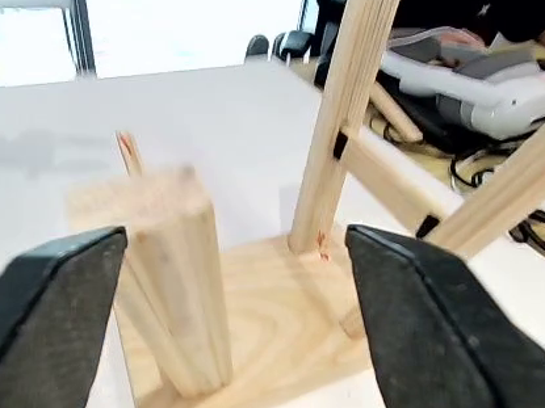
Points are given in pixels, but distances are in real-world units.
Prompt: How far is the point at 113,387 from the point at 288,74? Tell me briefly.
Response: approx 25.8 in

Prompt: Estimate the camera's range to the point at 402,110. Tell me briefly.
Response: Estimated at 27.2 in.

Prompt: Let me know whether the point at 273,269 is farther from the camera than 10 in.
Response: Yep.

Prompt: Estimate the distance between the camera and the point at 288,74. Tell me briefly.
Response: The point at 288,74 sits about 31.0 in away.

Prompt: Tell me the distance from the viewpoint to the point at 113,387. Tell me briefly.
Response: Depth: 11.0 in.

